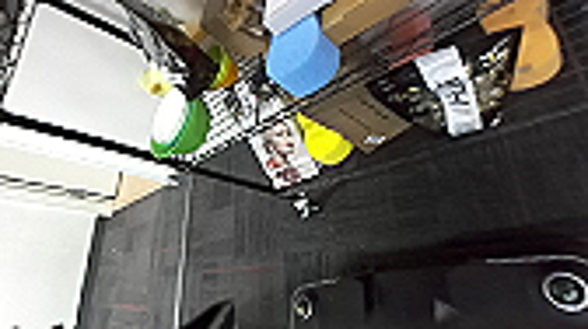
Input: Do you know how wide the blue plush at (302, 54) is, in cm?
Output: 9.5 cm
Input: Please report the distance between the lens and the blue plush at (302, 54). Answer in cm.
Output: 46.2 cm
